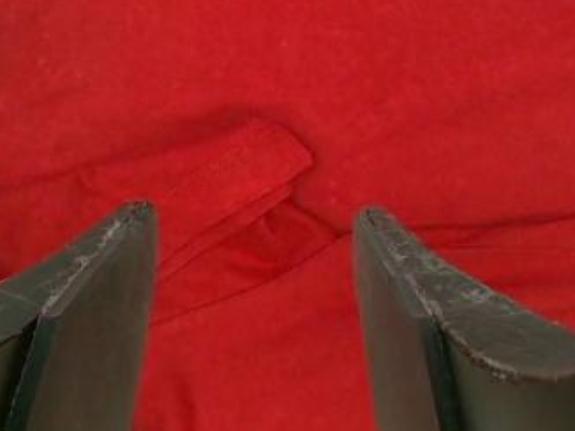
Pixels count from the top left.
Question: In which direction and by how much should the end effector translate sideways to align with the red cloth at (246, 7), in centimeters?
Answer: Left 0.9 centimetres

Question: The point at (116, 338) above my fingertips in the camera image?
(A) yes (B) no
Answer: (B) no

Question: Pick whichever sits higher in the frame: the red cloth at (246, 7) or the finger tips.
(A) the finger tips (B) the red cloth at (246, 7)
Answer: (B) the red cloth at (246, 7)

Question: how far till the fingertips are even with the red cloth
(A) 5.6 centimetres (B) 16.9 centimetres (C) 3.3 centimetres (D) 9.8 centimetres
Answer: (B) 16.9 centimetres

